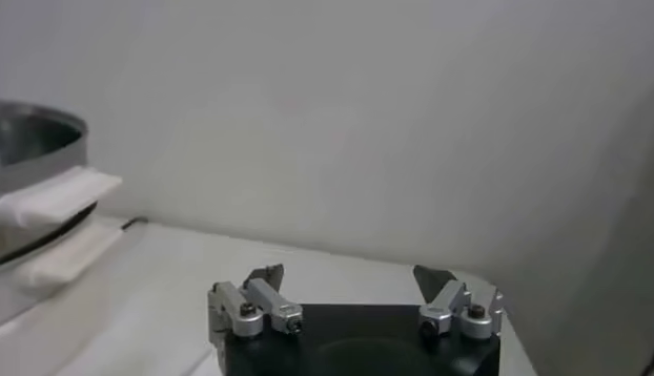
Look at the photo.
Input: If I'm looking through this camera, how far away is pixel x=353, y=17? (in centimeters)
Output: 47 cm
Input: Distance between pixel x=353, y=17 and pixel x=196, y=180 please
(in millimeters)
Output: 383 mm
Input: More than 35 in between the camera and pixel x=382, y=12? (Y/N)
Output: N
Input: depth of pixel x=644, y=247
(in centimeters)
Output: 53 cm
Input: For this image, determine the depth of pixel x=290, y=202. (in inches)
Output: 24 in
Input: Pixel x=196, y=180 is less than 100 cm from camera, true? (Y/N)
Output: Y
